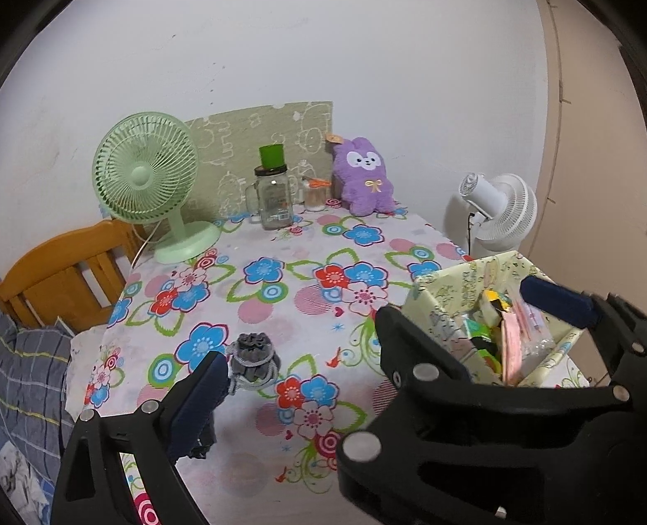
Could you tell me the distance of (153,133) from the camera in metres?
0.310

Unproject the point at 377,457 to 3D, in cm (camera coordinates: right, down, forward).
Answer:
(1.1, 3.8, 3.9)

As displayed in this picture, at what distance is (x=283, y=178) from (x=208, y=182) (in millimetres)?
225

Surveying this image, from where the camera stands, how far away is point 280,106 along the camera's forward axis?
54.0 cm

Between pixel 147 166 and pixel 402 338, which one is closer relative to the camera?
pixel 402 338

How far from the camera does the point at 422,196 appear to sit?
798 mm

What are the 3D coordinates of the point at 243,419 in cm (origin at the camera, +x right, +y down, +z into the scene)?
(-8.4, 16.1, 21.7)

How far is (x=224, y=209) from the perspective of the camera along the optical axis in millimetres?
638

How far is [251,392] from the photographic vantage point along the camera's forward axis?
24.4cm

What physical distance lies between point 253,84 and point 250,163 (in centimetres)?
21.1

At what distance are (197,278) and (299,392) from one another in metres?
0.296

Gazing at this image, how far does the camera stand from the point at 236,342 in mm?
236

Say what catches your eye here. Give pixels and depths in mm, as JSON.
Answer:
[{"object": "dark grey drawstring pouch", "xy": [252, 360], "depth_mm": 231}, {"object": "yellow fabric bin", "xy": [454, 284], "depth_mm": 260}]

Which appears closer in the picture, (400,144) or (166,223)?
(166,223)

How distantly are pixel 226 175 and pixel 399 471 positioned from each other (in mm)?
671

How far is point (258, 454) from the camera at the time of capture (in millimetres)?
185

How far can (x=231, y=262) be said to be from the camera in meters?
0.461

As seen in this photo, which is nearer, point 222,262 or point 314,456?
point 314,456
